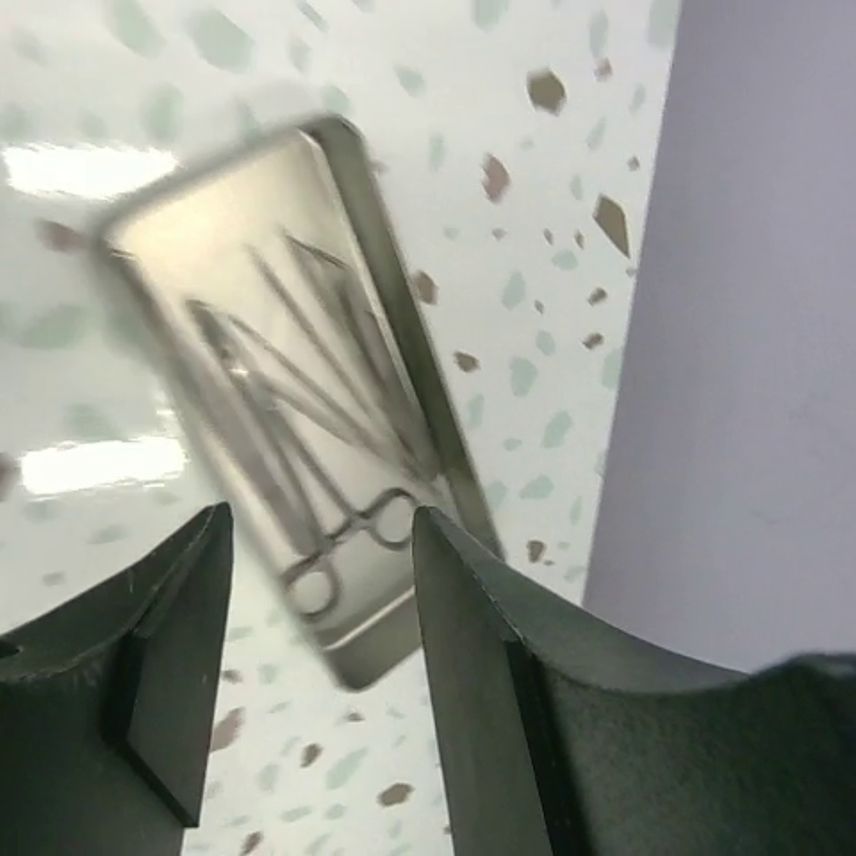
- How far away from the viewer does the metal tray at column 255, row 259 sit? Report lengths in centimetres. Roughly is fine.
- About 24 centimetres from the camera.
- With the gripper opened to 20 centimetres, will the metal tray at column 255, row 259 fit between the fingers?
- Yep.
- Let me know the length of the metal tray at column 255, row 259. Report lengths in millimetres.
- Roughly 200 millimetres at its longest.
